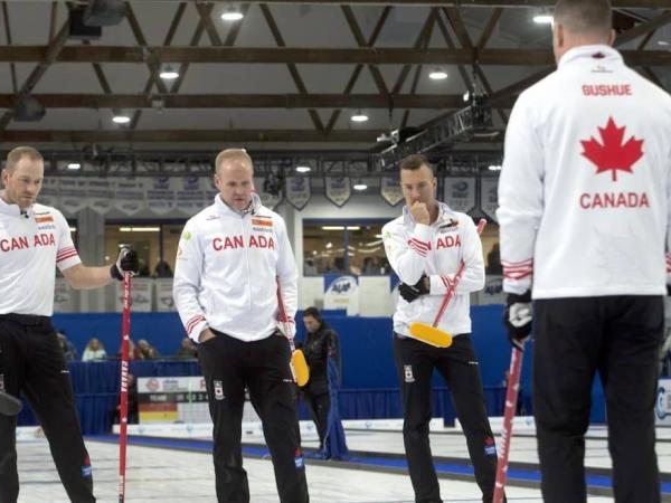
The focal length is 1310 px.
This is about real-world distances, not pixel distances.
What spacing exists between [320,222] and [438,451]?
1960cm

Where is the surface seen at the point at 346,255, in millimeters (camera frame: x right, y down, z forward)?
(271, 100, 33471)

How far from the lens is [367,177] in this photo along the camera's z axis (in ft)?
94.6

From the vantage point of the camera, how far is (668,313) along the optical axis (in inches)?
160

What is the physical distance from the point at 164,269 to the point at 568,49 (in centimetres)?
2739

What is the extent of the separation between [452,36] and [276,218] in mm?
21723

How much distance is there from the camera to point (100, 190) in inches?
1131

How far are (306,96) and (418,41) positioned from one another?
9.85ft

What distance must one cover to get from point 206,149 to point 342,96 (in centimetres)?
801

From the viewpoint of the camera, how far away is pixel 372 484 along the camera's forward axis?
947 cm

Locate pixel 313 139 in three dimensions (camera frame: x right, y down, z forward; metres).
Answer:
(-0.46, -2.38, 27.87)

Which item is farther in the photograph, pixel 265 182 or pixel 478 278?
pixel 265 182

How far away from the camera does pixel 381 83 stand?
2375cm

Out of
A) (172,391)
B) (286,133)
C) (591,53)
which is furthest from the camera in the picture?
(286,133)

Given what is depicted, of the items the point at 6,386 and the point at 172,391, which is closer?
the point at 6,386

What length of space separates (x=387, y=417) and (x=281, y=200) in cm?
715

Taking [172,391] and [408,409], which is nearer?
[408,409]

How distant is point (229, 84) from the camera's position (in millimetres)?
28754

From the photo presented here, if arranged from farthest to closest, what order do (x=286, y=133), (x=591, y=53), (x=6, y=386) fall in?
(x=286, y=133)
(x=6, y=386)
(x=591, y=53)

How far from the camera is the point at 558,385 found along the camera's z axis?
12.8 ft

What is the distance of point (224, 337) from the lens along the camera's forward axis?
6.19 meters

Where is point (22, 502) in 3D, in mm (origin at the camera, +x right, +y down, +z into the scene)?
(-1961, 1575, 8232)

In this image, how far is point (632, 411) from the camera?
12.7 ft
